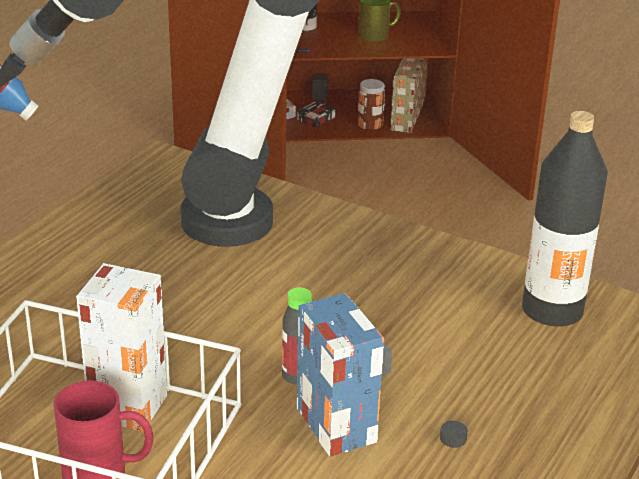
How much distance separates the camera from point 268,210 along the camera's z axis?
195.7cm

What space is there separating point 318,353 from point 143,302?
21.6cm

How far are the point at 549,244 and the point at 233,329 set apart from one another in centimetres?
45.0

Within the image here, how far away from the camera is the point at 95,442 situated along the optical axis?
1438 mm

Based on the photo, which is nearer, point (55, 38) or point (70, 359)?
point (70, 359)

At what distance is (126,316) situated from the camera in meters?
1.483

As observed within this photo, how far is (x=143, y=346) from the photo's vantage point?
4.986 feet

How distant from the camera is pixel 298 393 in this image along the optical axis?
1601 millimetres

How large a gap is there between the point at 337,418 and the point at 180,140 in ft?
6.641

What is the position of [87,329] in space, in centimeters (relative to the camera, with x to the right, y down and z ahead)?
(-27.8, 10.8, 151.3)

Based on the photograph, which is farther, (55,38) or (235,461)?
(55,38)

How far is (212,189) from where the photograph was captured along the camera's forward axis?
1886mm

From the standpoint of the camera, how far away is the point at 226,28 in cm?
314.7

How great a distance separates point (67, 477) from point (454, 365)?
0.538 meters

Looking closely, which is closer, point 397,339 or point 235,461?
point 235,461

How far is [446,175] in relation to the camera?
337.2 centimetres

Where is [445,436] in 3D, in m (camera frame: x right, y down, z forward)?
(0.156, 0.244, 1.562)
